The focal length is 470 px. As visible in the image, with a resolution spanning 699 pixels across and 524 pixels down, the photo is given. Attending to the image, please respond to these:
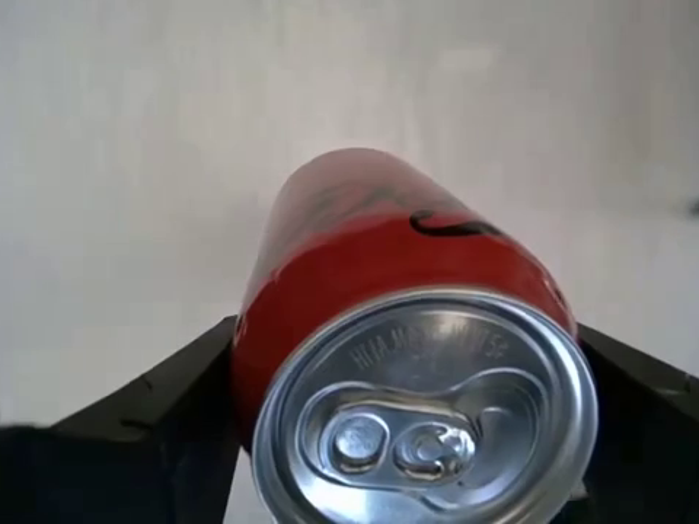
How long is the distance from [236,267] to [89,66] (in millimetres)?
149

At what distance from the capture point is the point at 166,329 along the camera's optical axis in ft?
0.997

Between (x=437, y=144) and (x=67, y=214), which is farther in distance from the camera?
(x=437, y=144)

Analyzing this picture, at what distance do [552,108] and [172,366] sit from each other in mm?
344

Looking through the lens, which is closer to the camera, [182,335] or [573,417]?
[573,417]

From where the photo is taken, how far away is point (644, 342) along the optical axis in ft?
1.210

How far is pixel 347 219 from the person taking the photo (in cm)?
8.6

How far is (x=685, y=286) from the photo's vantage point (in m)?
0.373

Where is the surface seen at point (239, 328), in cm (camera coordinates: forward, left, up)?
(8.3, 1.9, -1.2)

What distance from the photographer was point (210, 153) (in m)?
0.302

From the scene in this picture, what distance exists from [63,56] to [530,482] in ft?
1.078

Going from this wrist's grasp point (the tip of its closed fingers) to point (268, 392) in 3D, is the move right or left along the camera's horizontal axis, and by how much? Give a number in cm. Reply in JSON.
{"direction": "left", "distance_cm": 2.5}

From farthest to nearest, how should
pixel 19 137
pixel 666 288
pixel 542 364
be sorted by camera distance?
pixel 666 288
pixel 19 137
pixel 542 364

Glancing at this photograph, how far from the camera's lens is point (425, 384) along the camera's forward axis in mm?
72

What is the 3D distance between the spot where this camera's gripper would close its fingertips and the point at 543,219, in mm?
276

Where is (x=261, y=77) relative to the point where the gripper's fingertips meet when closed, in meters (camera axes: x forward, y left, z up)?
(0.195, 0.070, 0.137)

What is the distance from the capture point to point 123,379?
30.1cm

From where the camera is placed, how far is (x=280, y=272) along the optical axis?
0.080 metres

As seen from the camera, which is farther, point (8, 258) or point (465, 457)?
point (8, 258)

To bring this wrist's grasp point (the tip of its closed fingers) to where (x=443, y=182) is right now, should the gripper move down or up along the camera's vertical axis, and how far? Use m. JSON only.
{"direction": "up", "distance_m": 0.074}

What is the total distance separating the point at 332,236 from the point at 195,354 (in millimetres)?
31

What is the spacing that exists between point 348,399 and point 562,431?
0.116 ft

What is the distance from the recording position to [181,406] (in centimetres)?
6.5

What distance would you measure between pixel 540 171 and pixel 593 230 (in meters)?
0.063

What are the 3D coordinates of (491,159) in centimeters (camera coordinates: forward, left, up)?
(33.6, -10.2, 7.4)

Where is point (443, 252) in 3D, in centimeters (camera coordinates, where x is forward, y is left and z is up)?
(7.2, -1.4, 0.1)

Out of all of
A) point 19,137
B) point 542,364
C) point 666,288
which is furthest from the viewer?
point 666,288
